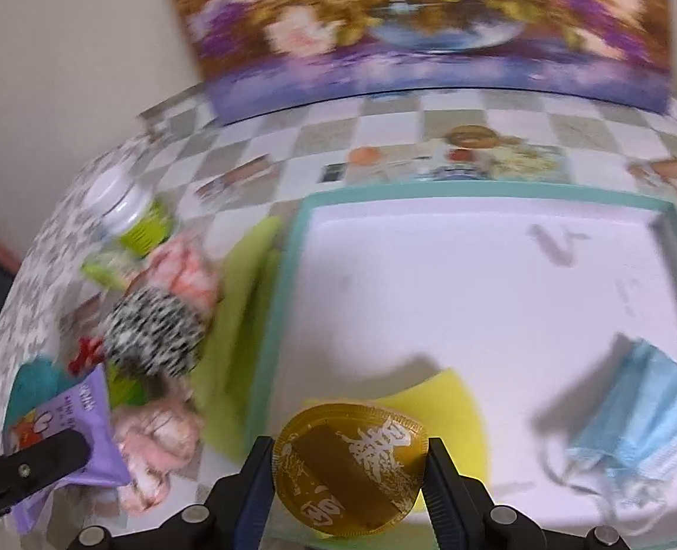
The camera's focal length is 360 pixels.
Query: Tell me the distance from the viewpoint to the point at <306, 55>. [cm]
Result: 38 cm.
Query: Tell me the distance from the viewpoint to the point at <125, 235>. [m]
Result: 0.30 m.
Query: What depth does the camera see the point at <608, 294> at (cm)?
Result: 19 cm.
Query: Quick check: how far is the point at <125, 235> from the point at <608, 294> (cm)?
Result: 39 cm.
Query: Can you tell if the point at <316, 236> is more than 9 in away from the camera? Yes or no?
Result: Yes.
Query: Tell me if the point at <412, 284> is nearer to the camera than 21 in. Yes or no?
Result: Yes.
